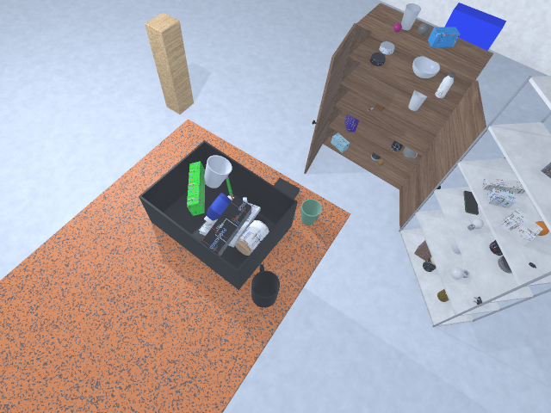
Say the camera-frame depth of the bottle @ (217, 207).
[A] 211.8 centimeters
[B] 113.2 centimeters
[B]

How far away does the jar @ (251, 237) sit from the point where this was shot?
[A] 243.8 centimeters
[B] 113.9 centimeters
[B]

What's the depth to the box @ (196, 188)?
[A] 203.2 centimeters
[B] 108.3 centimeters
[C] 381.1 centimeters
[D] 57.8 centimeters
[B]

